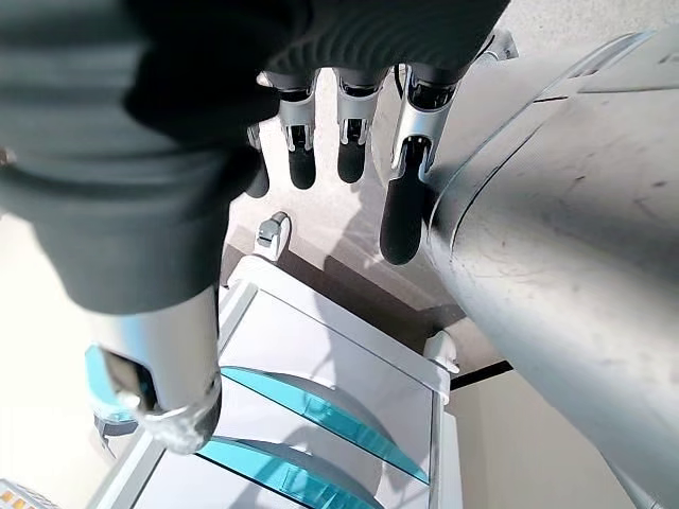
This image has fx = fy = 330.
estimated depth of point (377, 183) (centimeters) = 72.3
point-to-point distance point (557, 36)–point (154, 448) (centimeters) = 83.4
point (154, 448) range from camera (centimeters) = 47.1
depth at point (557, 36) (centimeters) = 47.9
